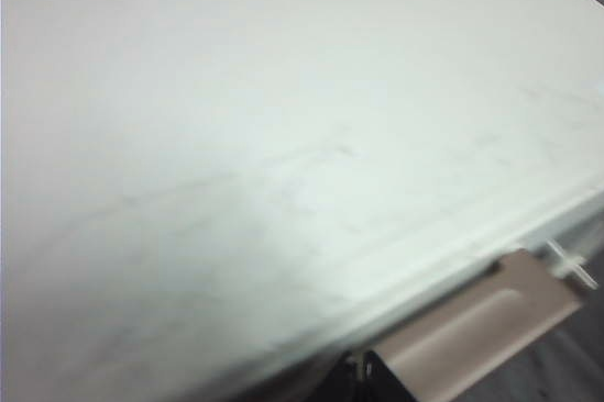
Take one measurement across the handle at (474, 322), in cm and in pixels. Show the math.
Physical span ≈ 2.3 cm
Opposite edges: (455, 296), (503, 362)
Span in pixels = √((503 - 455)² + (362 - 296)²) = 82 px
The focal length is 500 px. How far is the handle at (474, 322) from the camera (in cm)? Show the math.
Distance = focal length × physical span / span in pixels = 500 × 2.3 / 82 = 14.0 cm
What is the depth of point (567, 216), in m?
0.180
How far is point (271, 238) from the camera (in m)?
0.134
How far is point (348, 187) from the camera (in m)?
0.149
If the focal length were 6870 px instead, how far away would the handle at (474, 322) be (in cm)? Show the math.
Distance = focal length × physical span / span in pixels = 6870 × 2.3 / 82 = 192.7 cm
